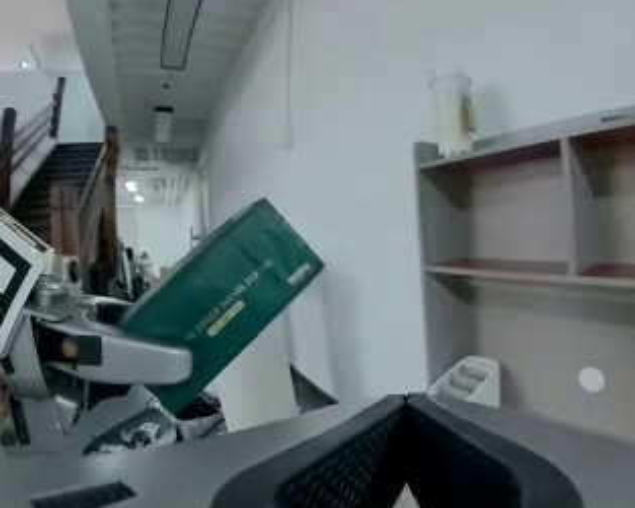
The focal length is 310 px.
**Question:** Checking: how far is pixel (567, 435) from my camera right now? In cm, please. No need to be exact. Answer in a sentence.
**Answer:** Seen from the camera, pixel (567, 435) lies at a depth of 6 cm.

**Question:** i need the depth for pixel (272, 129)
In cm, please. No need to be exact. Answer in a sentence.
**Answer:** In camera coordinates, pixel (272, 129) has a depth of 176 cm.

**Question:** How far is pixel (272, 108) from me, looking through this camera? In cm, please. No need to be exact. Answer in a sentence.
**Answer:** Pixel (272, 108) is at a depth of 176 cm.

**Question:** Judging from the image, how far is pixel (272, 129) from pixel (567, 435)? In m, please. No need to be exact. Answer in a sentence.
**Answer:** The distance separating pixel (272, 129) and pixel (567, 435) is roughly 1.90 m.

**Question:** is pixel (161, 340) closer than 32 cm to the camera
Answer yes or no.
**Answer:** Yes.

